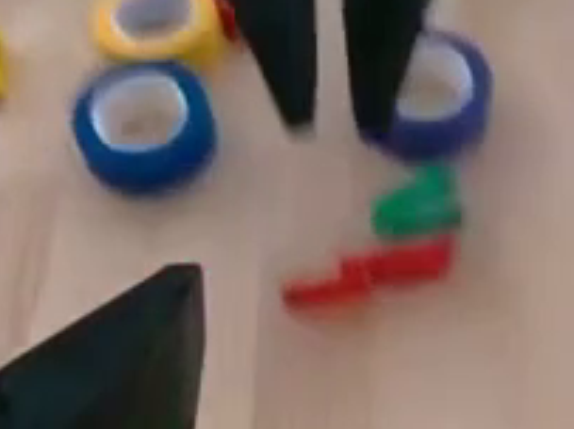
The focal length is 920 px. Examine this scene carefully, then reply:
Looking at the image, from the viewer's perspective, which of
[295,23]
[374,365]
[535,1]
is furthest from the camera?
[535,1]

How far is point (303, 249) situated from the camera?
38.7 cm

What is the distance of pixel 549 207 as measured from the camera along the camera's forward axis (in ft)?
1.264

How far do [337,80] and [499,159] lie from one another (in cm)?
8.7

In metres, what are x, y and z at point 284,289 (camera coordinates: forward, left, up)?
(0.366, 0.000, -0.029)

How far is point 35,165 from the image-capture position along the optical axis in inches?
16.89

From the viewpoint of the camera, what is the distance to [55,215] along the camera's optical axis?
16.23 inches

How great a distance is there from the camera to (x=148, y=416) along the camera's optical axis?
86mm

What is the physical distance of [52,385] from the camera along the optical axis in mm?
75

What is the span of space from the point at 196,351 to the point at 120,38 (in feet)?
1.153

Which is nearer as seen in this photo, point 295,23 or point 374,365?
point 295,23

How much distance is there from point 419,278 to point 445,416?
0.182ft

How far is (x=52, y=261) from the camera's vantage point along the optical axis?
1.310 feet

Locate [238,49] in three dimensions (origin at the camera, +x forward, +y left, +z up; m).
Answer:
(0.457, 0.023, 0.083)

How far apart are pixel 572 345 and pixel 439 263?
6.0 cm

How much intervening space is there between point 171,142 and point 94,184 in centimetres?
4.6

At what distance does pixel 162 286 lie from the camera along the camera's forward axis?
99 mm

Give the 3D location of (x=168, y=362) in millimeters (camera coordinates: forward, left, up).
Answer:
(91, 11, -14)

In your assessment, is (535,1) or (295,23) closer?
(295,23)

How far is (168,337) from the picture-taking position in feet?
0.296

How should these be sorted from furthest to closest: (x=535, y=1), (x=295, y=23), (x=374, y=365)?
(x=535, y=1), (x=374, y=365), (x=295, y=23)

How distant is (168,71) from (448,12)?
14.5 cm
